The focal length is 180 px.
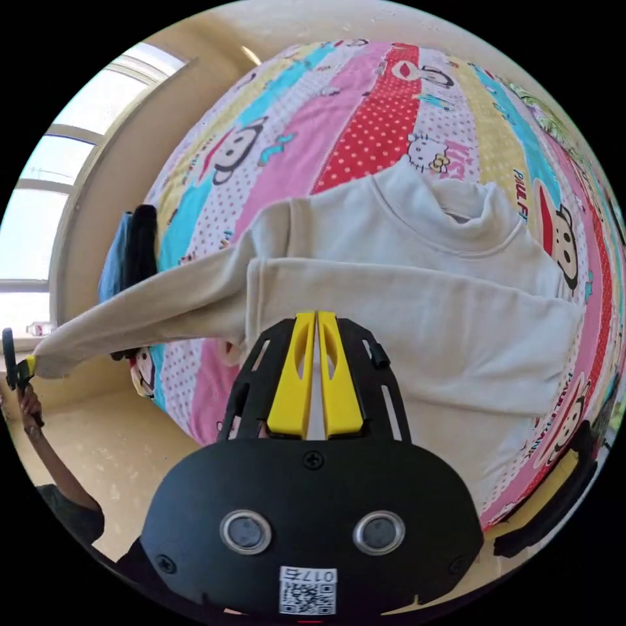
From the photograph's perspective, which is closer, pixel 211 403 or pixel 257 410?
pixel 257 410

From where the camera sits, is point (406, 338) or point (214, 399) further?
point (214, 399)

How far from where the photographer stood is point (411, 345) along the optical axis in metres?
0.13

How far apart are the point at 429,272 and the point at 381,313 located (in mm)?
51

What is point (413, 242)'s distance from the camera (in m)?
0.13

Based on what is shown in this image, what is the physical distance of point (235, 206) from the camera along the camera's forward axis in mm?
206

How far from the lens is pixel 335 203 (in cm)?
14.8

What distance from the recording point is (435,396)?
12.1 centimetres

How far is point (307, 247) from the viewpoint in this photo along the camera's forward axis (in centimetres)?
16.1

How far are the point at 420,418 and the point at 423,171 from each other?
23.7 centimetres

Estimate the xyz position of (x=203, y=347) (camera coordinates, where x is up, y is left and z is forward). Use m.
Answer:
(-0.038, 0.140, 0.214)

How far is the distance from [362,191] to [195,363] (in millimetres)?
281

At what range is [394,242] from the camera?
0.13 metres

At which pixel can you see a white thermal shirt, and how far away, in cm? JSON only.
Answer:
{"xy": [417, 287], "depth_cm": 12.6}

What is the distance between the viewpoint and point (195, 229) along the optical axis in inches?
8.94

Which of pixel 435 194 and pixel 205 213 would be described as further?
pixel 205 213

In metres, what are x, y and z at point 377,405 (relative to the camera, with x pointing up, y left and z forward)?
(-0.034, -0.026, 0.064)

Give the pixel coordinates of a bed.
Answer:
[365, 124]

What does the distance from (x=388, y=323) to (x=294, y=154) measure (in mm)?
229
